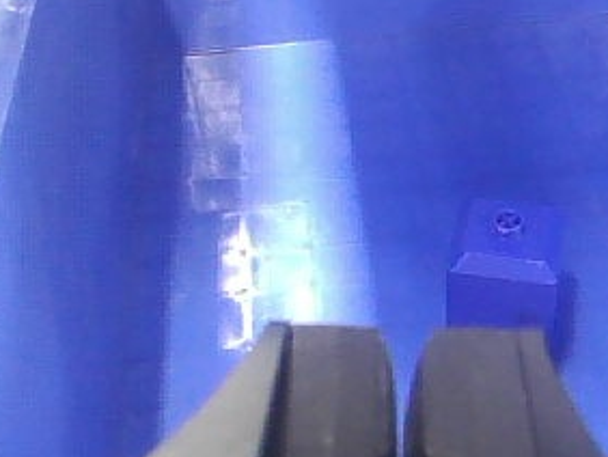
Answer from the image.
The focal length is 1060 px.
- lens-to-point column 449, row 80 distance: 0.642 m.
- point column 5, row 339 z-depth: 0.341 m.
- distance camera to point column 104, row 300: 0.469 m.
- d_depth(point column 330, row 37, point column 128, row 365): 0.197 m.
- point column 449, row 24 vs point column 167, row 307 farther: Point column 449, row 24.
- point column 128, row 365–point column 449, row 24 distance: 0.322 m.
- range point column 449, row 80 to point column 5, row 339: 0.373 m.
